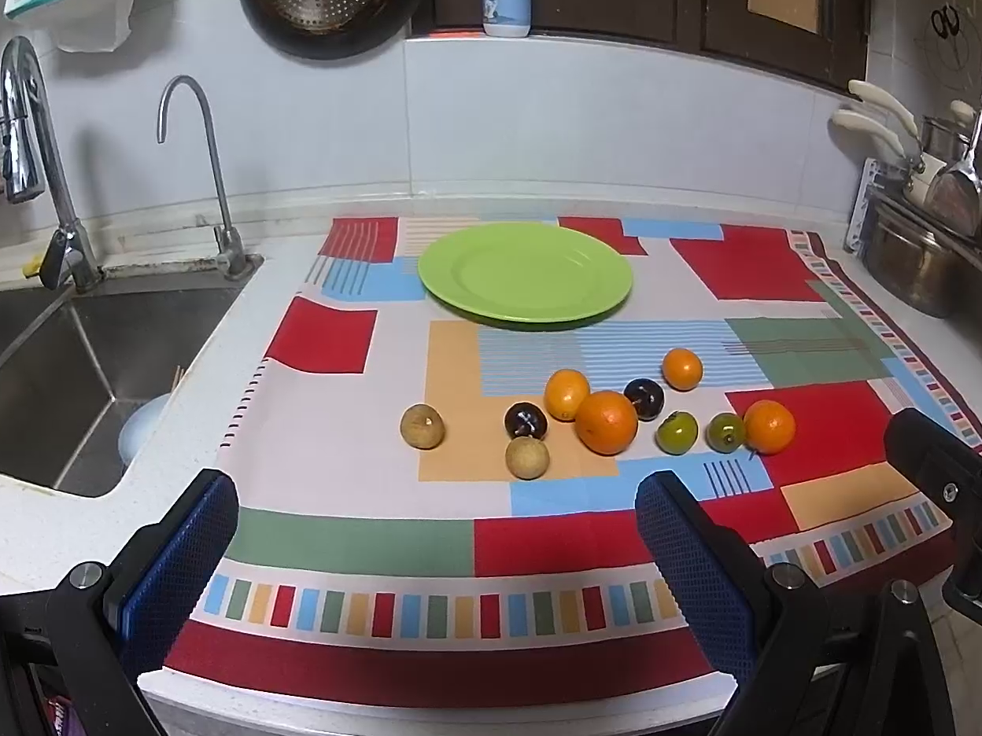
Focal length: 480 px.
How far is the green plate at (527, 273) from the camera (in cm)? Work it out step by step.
Real size ≈ 21.7 cm
Edges: (418, 267), (631, 277)
Size in the image = sqrt((631 - 418)^2 + (277 - 267)^2) = 213 px
Distance from the camera = focal length * real size / size in the image = 480 * 21.7 / 213 = 48.9 cm
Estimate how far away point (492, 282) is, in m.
0.48
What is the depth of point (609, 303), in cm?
41.7
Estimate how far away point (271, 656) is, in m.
0.19
